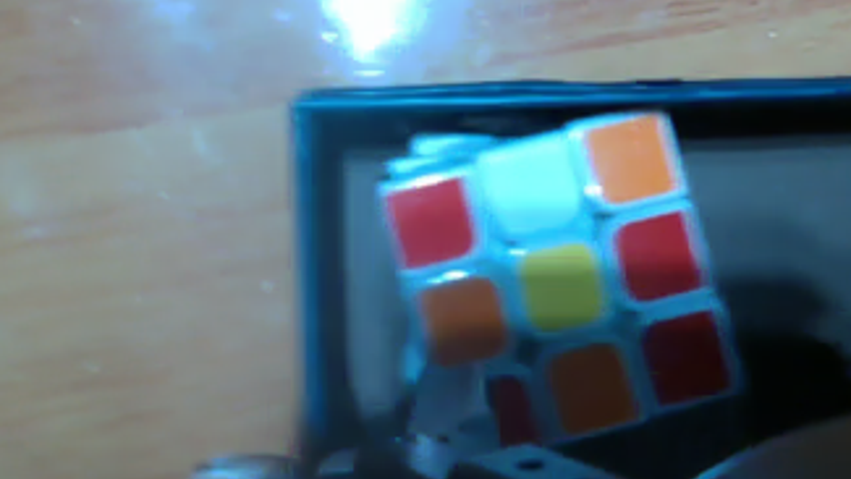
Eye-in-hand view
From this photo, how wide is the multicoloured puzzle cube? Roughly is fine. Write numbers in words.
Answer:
two inches
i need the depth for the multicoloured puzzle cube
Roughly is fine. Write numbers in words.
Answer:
nine inches
